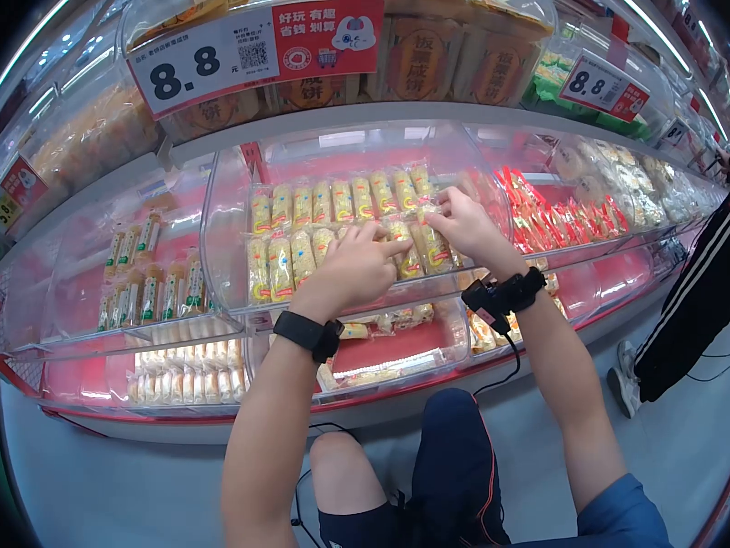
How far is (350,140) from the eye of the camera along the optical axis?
94.9cm

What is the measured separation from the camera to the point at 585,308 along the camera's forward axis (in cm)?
54.8

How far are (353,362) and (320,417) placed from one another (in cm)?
18.7

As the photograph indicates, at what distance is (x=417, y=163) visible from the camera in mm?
465

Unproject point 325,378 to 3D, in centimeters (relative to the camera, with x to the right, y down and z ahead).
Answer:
(-6.8, 17.9, 45.4)

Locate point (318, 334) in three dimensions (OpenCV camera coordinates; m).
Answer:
(-0.036, 0.046, 0.209)

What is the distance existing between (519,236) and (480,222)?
0.295 feet

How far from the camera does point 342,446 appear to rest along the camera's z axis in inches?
14.96

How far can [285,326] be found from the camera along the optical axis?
221mm

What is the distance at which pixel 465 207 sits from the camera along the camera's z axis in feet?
0.98

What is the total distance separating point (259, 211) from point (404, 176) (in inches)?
9.51

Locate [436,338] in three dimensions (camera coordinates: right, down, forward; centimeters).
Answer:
(14.9, 13.5, 56.2)

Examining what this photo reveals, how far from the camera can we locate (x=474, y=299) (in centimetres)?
30.4

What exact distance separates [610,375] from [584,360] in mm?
905

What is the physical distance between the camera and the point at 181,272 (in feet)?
1.16

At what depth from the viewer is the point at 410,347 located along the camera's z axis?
55.2 cm

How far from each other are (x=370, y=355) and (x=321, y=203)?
0.30 metres
